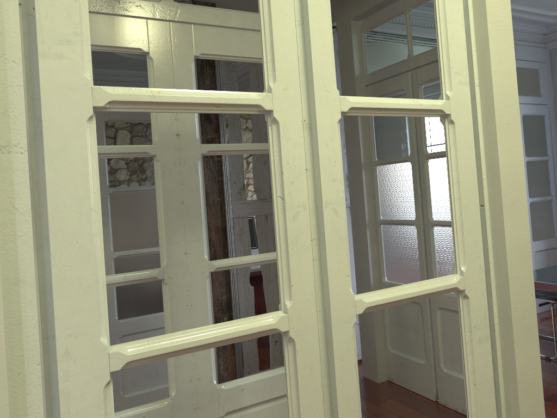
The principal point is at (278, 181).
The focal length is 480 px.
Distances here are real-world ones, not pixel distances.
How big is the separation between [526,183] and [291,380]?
478cm

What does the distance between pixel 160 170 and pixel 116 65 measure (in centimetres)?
173

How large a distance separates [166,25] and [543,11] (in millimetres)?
4275

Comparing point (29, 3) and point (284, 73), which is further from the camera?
point (284, 73)

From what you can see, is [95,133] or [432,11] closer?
[95,133]

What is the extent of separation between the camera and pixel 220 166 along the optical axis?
11.3 feet

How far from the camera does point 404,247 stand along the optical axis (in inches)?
131

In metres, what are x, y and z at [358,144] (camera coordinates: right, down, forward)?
(0.59, -0.28, 3.56)

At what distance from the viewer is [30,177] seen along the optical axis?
1509mm

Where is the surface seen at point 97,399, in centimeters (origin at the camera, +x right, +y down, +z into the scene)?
(-29, 35, 77)

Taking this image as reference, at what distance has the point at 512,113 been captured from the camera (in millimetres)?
1254

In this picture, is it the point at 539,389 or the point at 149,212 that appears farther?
the point at 149,212

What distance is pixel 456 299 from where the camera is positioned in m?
2.94

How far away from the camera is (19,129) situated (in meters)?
0.74

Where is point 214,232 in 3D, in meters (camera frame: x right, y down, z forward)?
(-0.45, 0.36, 3.40)

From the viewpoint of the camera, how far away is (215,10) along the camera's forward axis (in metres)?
1.84

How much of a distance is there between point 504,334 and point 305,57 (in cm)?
86

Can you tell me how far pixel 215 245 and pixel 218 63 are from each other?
1.30 meters

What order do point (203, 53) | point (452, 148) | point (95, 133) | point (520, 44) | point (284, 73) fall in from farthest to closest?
point (520, 44)
point (203, 53)
point (452, 148)
point (284, 73)
point (95, 133)

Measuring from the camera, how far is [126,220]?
10.2 ft

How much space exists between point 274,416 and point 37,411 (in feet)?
4.35

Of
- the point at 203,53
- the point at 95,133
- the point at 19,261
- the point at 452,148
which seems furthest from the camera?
the point at 203,53

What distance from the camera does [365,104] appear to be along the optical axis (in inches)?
42.2
